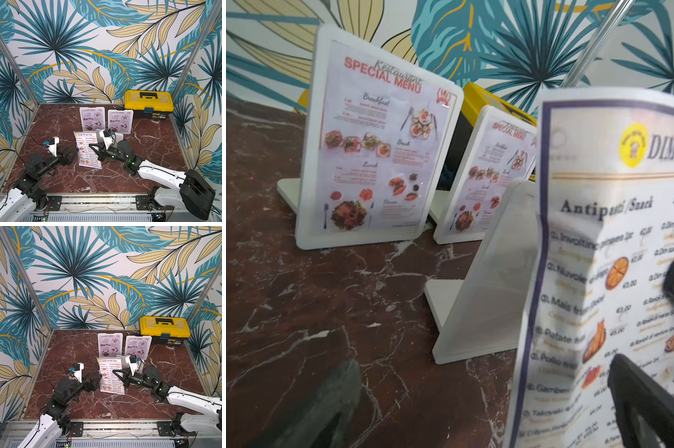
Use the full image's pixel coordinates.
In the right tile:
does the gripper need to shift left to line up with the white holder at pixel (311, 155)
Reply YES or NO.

YES

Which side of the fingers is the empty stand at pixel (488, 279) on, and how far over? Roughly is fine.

right: 4 mm

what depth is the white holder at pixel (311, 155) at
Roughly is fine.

approximately 252 mm

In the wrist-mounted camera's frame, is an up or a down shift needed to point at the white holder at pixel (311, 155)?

up

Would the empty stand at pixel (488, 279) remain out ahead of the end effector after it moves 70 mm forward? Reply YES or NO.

YES

